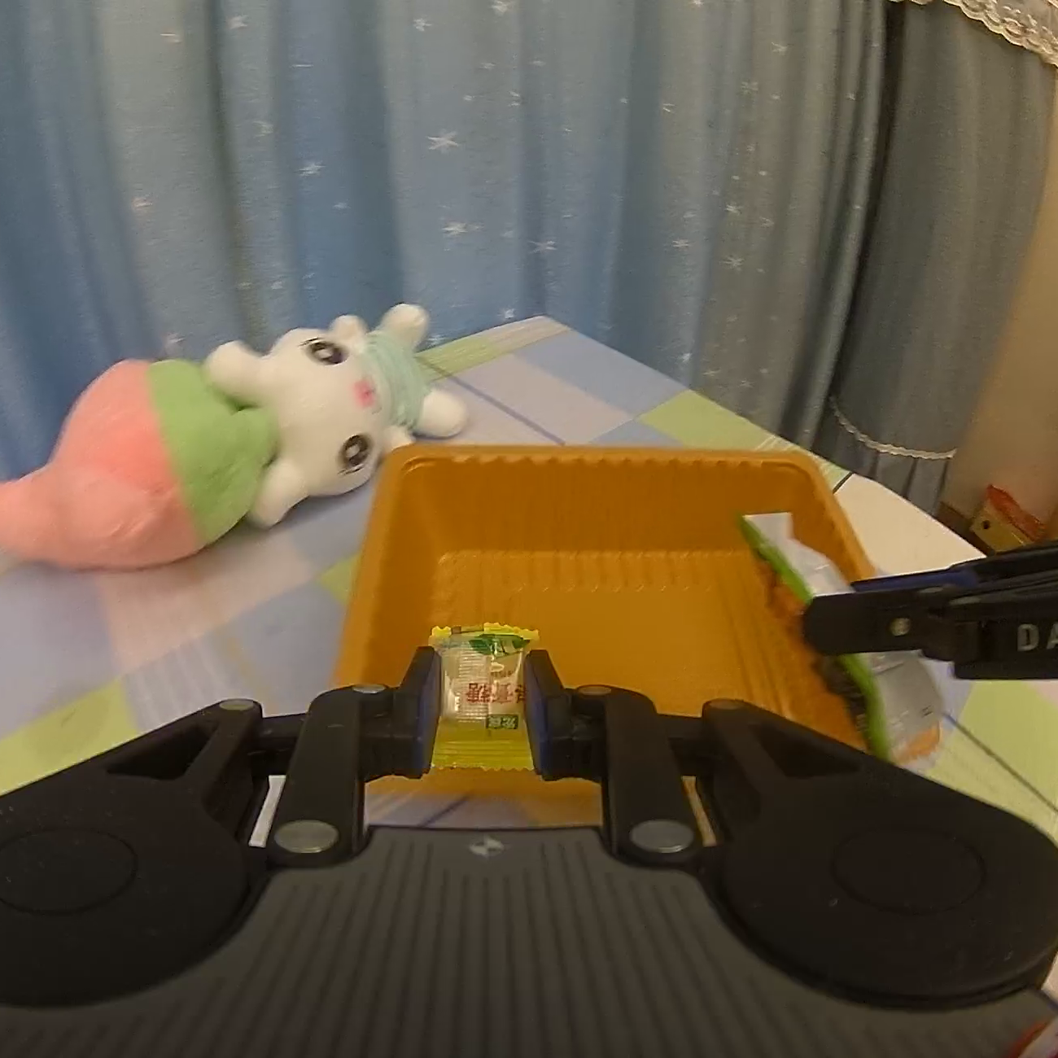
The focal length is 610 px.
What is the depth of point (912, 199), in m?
0.854
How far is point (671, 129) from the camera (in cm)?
69.8
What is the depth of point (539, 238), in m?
0.787
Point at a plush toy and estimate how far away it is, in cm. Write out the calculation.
Position in the image: (348, 391)
Edge pixels: (317, 330), (362, 482)
Span in the image = sqrt((362 - 317)^2 + (482 - 330)^2) = 159 px
True span: about 11.5 cm
Distance = focal length * true span / span in the image = 610 * 11.5 / 159 = 44.1 cm
